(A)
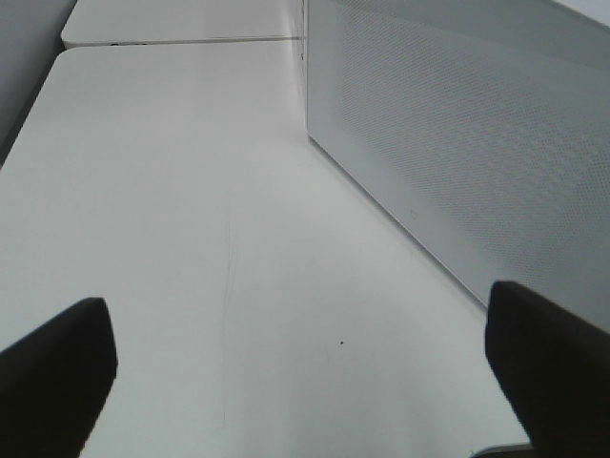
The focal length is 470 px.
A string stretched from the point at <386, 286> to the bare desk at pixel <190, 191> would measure 227mm.
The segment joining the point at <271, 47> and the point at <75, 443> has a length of 651mm.
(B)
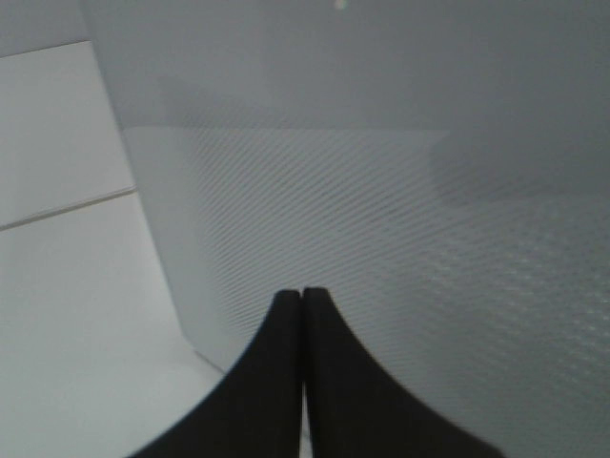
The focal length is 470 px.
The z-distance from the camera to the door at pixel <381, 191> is 151mm.
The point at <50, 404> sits 319mm from the camera.
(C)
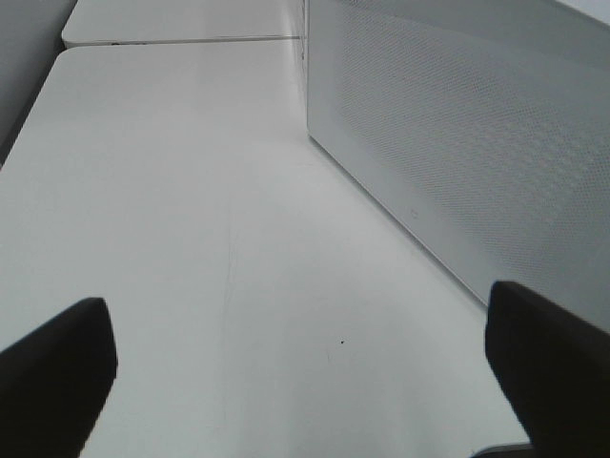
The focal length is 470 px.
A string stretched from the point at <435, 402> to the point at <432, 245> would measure 137mm.
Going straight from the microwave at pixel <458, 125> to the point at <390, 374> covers 196mm.
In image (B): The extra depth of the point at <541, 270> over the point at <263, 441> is 68mm.
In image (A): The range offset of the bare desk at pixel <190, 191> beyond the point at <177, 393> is 140mm.
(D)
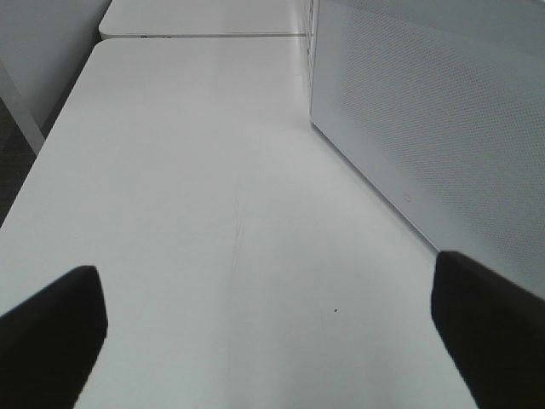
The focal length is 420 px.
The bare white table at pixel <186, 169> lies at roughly 504mm from the camera.
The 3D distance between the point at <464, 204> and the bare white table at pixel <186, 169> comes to 304mm.
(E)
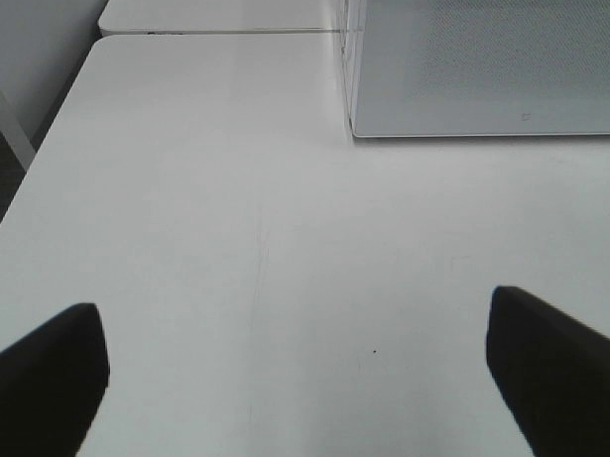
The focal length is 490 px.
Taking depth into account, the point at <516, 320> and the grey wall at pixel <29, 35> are 642mm apart.
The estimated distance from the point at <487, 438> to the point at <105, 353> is 305mm.
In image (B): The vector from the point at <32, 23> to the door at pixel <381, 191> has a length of 771mm.
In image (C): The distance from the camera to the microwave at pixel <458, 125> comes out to 342mm.
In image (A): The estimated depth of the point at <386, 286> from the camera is 421mm.
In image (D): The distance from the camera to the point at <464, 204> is 355mm.
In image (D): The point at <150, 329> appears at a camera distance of 373mm.
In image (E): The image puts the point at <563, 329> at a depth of 97mm.
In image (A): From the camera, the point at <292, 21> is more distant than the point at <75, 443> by 636mm.
